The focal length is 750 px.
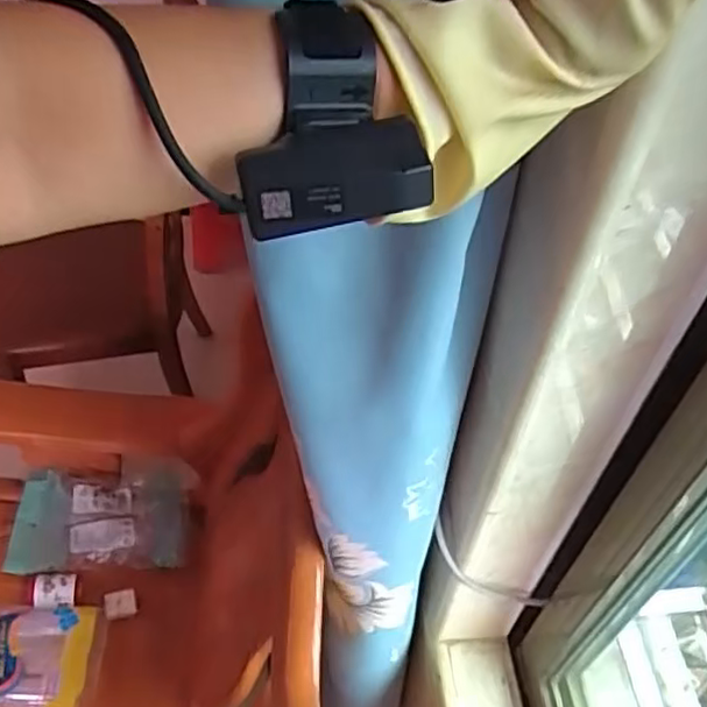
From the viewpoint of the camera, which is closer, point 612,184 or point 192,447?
point 612,184

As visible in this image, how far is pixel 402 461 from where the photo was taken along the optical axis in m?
0.545

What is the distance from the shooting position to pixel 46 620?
1.196 metres

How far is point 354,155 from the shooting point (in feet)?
0.936

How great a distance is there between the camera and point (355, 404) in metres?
0.516

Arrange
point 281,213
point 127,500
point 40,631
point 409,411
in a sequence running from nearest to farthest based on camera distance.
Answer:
point 281,213 → point 409,411 → point 40,631 → point 127,500

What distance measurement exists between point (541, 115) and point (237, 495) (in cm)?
93.5

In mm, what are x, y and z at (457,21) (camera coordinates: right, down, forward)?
(41, -130, 307)

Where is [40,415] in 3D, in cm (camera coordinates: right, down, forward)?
(-51.1, 10.1, 121.2)

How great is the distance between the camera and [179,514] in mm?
1375

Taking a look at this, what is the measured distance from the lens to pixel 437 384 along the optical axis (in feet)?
1.614

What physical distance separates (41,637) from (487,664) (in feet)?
2.512

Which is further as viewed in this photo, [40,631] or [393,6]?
[40,631]

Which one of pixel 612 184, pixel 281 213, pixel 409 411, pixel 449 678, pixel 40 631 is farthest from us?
pixel 40 631

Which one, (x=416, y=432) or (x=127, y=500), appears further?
(x=127, y=500)

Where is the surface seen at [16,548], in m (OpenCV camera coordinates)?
(-0.585, 0.338, 1.276)

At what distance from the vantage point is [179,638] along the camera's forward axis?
3.996 feet

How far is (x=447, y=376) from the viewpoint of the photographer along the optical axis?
49.2 cm

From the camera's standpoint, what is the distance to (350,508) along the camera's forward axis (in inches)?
23.55

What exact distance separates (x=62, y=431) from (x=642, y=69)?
1.096 m

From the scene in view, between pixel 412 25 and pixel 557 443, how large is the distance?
309 millimetres

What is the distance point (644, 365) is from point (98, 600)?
3.558 feet

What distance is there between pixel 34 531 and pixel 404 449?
982 mm
